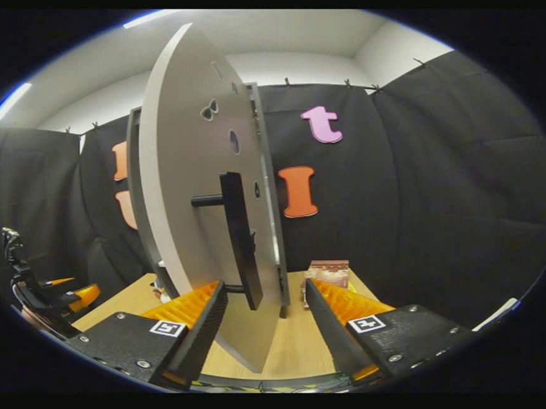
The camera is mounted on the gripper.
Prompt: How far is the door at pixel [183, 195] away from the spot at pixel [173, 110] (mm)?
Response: I'd say 82 mm.

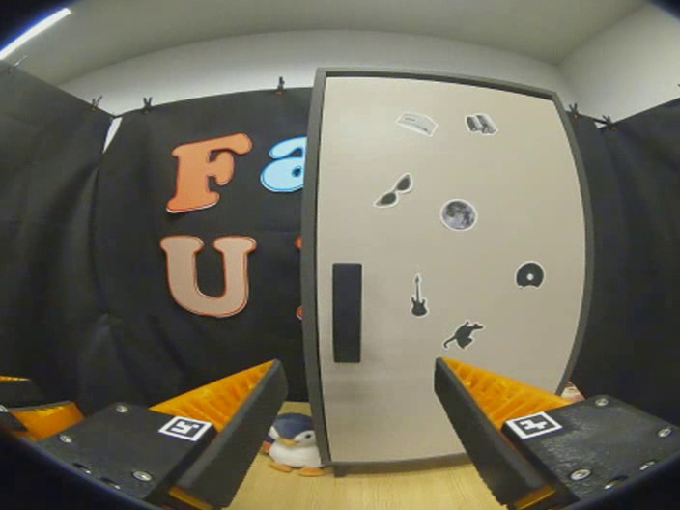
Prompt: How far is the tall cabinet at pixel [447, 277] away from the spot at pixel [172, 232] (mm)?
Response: I'd say 844 mm.

